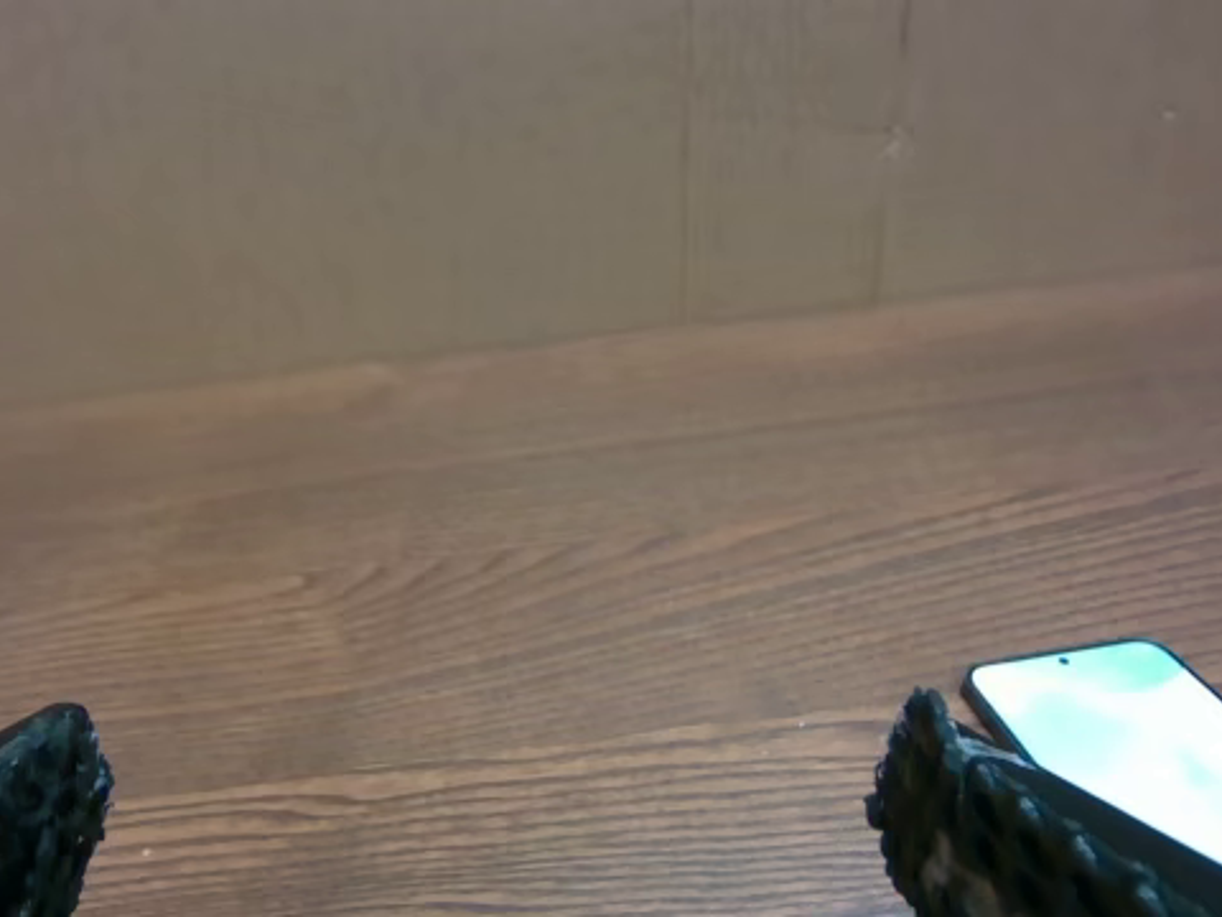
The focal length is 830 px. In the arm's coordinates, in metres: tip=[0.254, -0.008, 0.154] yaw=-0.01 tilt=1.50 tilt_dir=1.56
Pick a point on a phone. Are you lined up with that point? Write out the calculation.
Phone: at (1103, 711)
Spot straight below the gripper: below the picture
Gap right in the picture ≈ 0.190 m
Gap up in the picture ≈ 0.131 m
Picture right, in the arm's axes = (cos(yaw), sin(yaw)) = (cos(-0.01), sin(-0.01)) = (1.000, -0.010)
Picture up, in the arm's axes = (-sin(yaw), cos(yaw)) = (0.010, 1.000)
Move = gap right * picture right + gap up * picture up = 0.190 * (1.000, -0.010) + 0.131 * (0.010, 1.000) = (0.191, 0.129) m
New position = tip + move = (0.254, -0.008) + (0.191, 0.129) = (0.445, 0.121) m
Distance to move = sqrt(0.191^2 + 0.129^2) = 0.230 m
Lined up (within 0.02 m)? 0.230 >= 0.02, so no
